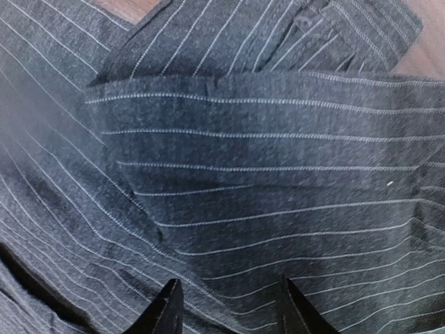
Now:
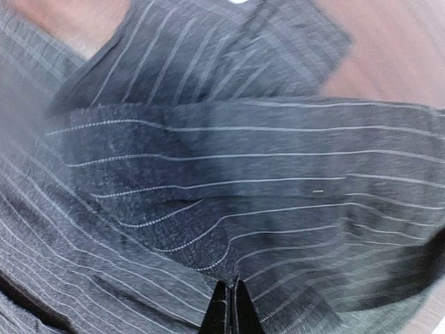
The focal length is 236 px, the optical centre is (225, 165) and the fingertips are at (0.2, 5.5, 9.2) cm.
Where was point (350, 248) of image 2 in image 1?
[414, 257]
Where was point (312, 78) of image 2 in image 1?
[382, 57]
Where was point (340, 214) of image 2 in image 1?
[409, 212]
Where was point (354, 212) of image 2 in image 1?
[422, 210]
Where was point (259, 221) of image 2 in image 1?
[320, 219]
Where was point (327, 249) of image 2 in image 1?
[393, 256]
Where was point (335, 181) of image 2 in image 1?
[407, 171]
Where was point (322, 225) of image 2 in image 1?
[391, 225]
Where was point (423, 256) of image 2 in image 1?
out of view
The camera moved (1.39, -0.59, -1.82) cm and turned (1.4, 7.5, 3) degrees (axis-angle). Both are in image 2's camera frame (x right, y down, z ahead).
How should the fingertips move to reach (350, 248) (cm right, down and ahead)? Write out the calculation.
Same point in image 1: (414, 257)
Lens distortion: too large to triangulate
Depth by eye ≈ 13.0 cm
Right of the camera ≈ 8.0 cm
Down from the camera ≈ 5.3 cm
Offset = (right, down, depth) - fingertips = (8.0, 5.3, 13.0) - (0.2, 5.5, 9.2) = (7.8, -0.2, 3.8) cm
If I closed now, would that point be between the fingertips? no
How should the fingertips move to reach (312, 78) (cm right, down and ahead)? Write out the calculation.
Same point in image 1: (382, 57)
Lens distortion: too large to triangulate
Depth by eye ≈ 11.9 cm
Right of the camera ≈ 4.8 cm
Down from the camera ≈ -4.8 cm
Offset = (right, down, depth) - fingertips = (4.8, -4.8, 11.9) - (0.2, 5.5, 9.2) = (4.6, -10.3, 2.7) cm
If I closed now, would that point be between the fingertips? no
